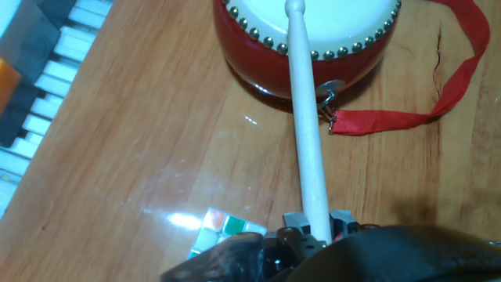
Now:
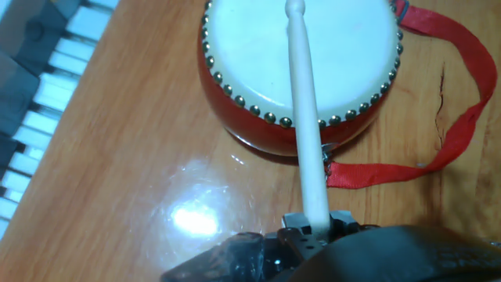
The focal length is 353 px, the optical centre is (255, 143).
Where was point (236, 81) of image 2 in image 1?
[252, 13]
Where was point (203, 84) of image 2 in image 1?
[217, 28]
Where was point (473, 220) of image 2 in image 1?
[470, 165]
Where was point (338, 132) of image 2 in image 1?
[346, 67]
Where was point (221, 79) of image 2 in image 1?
[237, 13]
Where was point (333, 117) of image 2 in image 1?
[341, 48]
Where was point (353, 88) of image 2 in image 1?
[359, 22]
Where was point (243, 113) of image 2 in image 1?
[257, 47]
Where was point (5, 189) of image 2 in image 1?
[27, 132]
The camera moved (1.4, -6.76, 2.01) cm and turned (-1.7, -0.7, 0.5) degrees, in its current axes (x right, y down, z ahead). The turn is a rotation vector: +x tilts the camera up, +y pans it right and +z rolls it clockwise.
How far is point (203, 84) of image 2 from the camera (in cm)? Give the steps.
Same point in image 1: (217, 28)
Lens distortion: small
Without the rotation = (217, 28) rotated by (1.7, 0.7, -0.5) degrees = (220, 17)
Disparity in y = 17 - 84 = -67 px
Pixels from centre = 17 - 143 = -126 px
Depth = (focal length · move down - pixels from centre · move ahead) / disparity = (353 · (-6.76) - (-126) · 2.01) / (-67) = (-2386.28 - (-253.26)) / (-67) = -2133.02 / (-67) = 31.8 cm
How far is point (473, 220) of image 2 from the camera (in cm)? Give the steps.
Same point in image 1: (470, 165)
Lens distortion: small
Without the rotation = (470, 165) rotated by (1.7, 0.7, -0.5) degrees = (476, 153)
Disparity in y = 153 - 220 = -67 px
Pixels from centre = 153 - 143 = 10 px
Depth = (focal length · move down - pixels from centre · move ahead) / disparity = (353 · (-6.76) - 10 · 2.01) / (-67) = (-2386.28 - 20.1) / (-67) = -2406.38 / (-67) = 35.9 cm
